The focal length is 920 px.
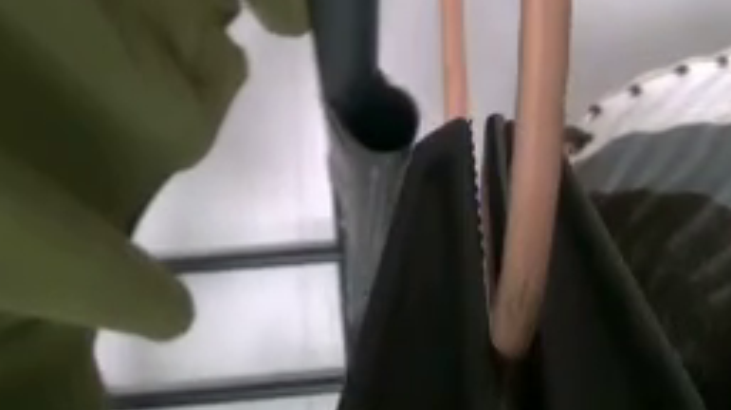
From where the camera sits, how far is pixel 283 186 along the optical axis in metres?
1.069

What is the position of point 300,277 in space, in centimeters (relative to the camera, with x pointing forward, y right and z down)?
(104.5, -7.2, 8.0)

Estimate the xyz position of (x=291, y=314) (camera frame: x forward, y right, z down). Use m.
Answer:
(1.037, -0.081, 0.121)

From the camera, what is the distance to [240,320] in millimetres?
1036

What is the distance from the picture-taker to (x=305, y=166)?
107.4 cm

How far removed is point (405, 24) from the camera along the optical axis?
1113 millimetres

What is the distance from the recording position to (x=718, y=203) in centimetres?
91.6

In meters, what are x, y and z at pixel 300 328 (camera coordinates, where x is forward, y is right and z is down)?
(1.034, -0.071, 0.136)

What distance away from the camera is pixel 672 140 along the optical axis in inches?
30.87

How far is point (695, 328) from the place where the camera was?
3.265 feet

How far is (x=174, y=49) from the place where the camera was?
49.1 centimetres

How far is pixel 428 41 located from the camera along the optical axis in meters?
1.105
